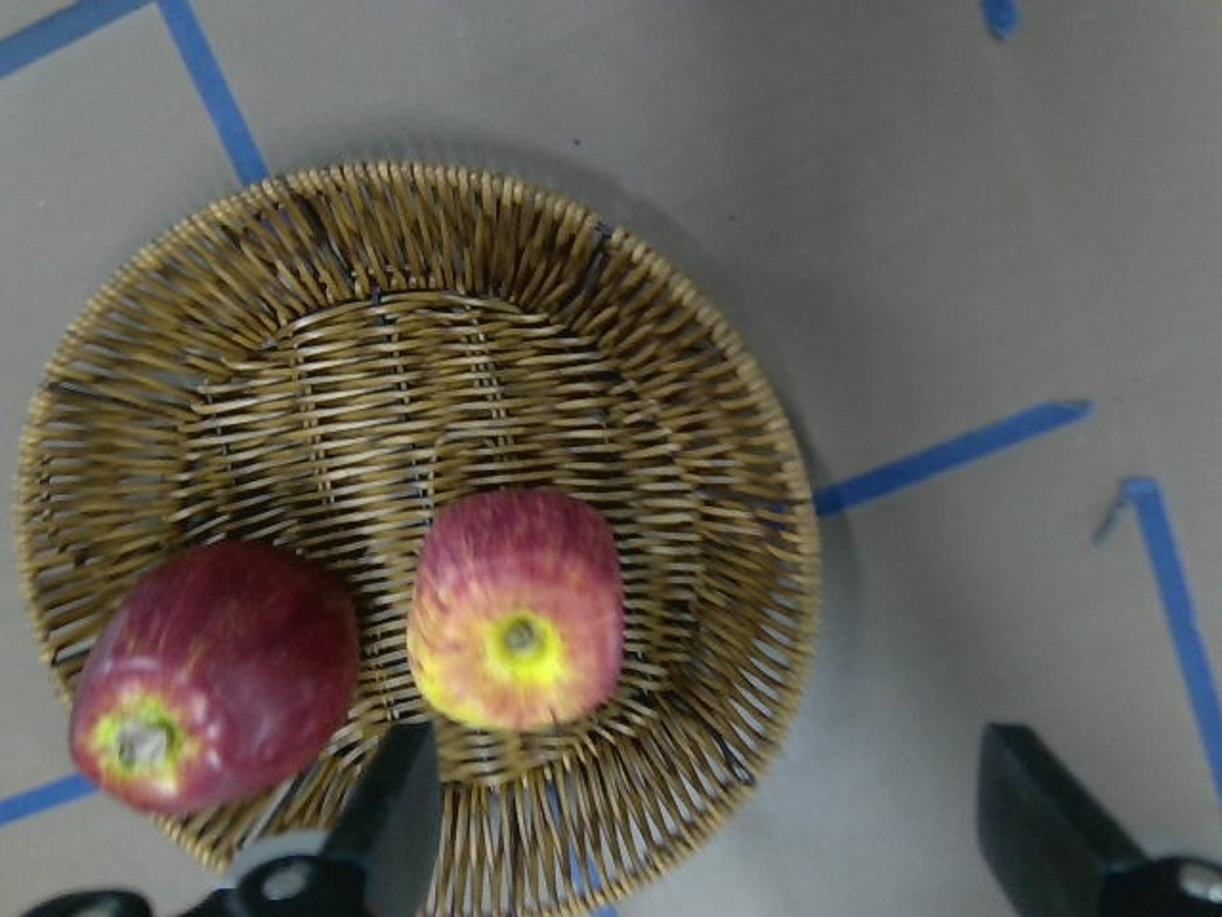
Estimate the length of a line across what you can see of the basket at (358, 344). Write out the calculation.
Physical size ≈ 24.7 cm
Edges: (22, 451), (816, 618)
Size in the image = sqrt((816 - 22)^2 + (618 - 451)^2) = 811 px
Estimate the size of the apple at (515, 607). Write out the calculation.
Physical size ≈ 6.8 cm
Edges: (515, 490), (515, 730)
Size in the image = 730 - 490 = 240 px
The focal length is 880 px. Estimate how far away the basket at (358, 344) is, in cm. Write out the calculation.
Distance = focal length * physical size / size in the image = 880 * 24.7 / 811 = 26.8 cm
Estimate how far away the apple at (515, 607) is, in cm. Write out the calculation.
Distance = focal length * physical size / size in the image = 880 * 6.8 / 240 = 24.9 cm
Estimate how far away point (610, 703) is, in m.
0.319
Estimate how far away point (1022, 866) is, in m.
0.129
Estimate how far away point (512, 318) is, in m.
0.286
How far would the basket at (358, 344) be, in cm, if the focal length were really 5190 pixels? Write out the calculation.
Distance = focal length * physical size / size in the image = 5190 * 24.7 / 811 = 158.1 cm
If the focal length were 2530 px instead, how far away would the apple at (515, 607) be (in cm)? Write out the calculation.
Distance = focal length * physical size / size in the image = 2530 * 6.8 / 240 = 71.7 cm
